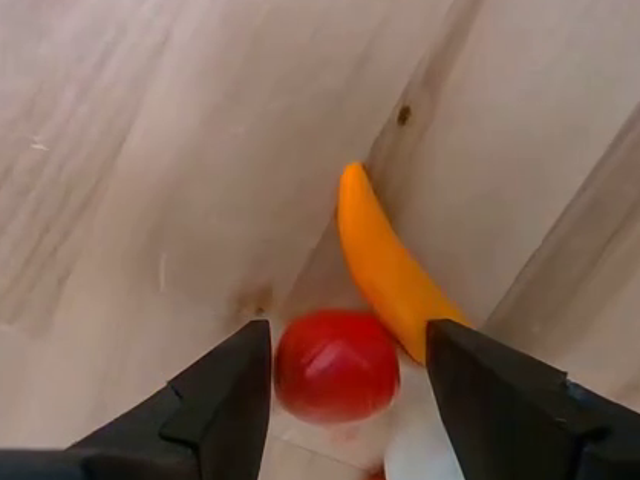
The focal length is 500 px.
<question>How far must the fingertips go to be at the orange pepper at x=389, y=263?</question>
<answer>2.1 centimeters</answer>
